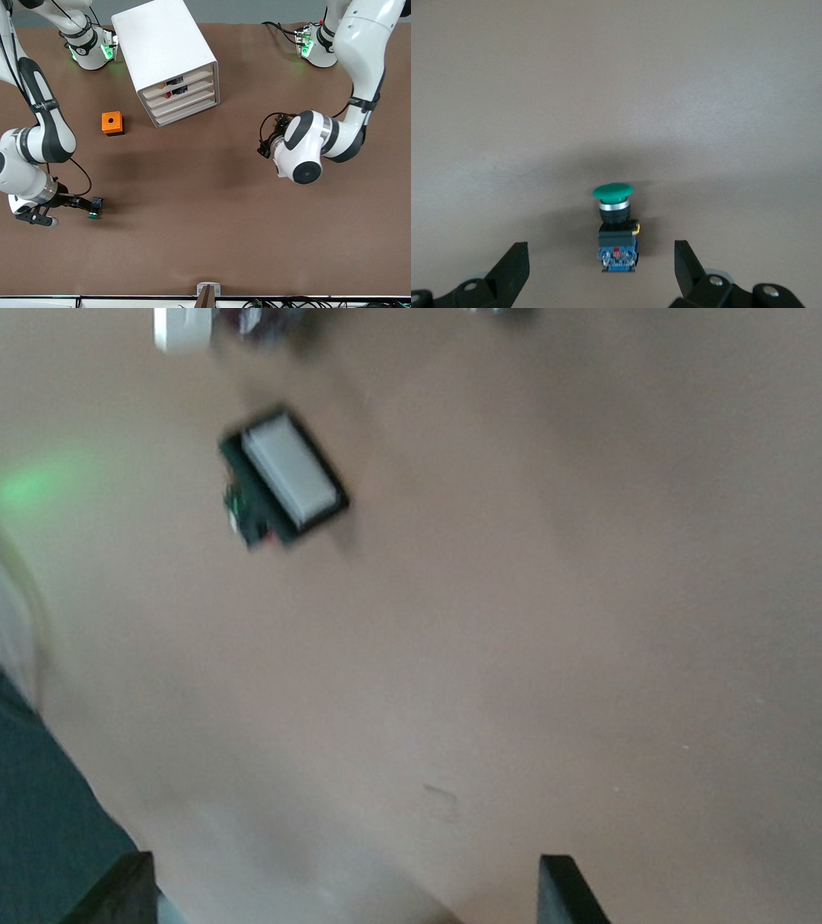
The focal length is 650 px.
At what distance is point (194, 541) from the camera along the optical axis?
35.3 cm

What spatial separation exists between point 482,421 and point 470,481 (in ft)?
0.07

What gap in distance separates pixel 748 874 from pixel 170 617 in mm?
340

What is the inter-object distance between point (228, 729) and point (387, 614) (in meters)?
0.20

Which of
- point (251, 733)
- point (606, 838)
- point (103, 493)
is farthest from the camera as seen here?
point (251, 733)

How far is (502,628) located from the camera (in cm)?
26.4

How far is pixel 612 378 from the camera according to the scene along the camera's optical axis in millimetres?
196

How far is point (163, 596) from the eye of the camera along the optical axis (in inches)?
15.81

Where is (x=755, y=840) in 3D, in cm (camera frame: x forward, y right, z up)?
(24.6, 13.1, -8.5)

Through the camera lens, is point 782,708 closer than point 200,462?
Yes

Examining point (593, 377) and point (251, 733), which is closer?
point (593, 377)

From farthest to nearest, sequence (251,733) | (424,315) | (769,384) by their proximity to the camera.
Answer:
(251,733), (424,315), (769,384)

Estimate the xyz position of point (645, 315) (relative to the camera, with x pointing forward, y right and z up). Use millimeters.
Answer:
(184, 64, 83)

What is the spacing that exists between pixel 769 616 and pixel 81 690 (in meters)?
0.54

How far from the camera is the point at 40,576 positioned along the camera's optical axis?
19.11 inches

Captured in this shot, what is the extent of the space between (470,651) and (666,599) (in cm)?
8.7

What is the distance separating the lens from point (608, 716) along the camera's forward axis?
0.26 metres

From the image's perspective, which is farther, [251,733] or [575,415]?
[251,733]

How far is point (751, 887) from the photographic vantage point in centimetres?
25.9

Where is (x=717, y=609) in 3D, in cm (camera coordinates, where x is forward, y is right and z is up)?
(21.2, 9.8, 0.2)

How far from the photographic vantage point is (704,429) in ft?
0.62

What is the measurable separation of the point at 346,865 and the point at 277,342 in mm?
335

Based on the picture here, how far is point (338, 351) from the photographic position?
244 millimetres
